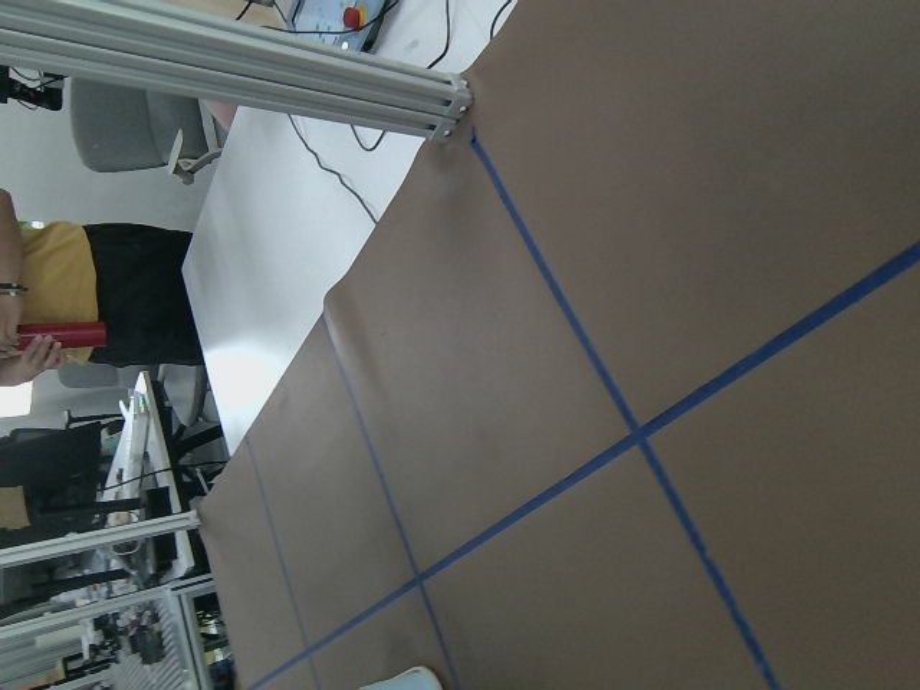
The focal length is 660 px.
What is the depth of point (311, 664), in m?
1.083
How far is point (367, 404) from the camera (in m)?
0.886
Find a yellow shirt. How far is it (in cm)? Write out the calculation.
Location: (59, 269)
Edge pixels: (59, 222), (59, 322)
Size in the image = 322 - 222 = 100 px
Real size ≈ 26.4 cm
Depth = focal length · real size / size in the image = 660 · 26.4 / 100 = 174.2 cm
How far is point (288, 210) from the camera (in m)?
1.279
